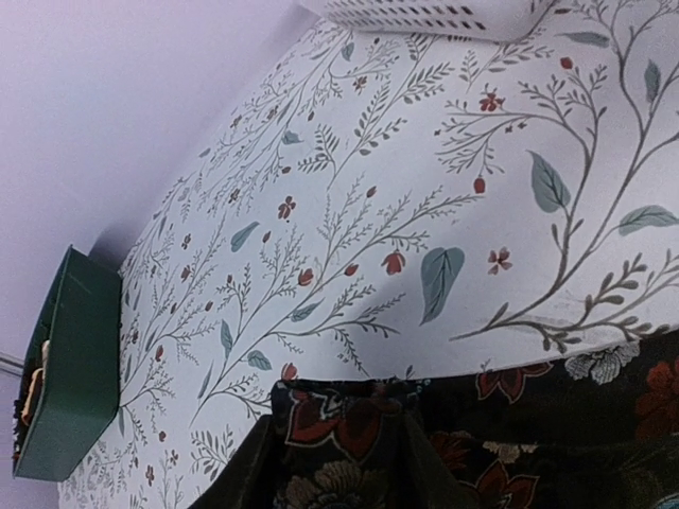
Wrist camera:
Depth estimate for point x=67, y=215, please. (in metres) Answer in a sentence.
Looking through the camera, point x=67, y=215 is about 0.415 metres away.
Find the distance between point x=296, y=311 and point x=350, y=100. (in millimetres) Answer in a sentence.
The distance from point x=296, y=311 to point x=350, y=100 is 153 millimetres.
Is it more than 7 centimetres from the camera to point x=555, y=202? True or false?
true
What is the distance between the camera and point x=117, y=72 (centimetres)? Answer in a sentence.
The range from the camera to point x=117, y=72 is 34.2 centimetres.
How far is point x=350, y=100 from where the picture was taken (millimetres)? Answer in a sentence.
The distance between the lens and point x=350, y=100 is 244 millimetres.
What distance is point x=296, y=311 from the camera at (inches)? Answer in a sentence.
The camera is separated from point x=296, y=311 by 7.6 inches.
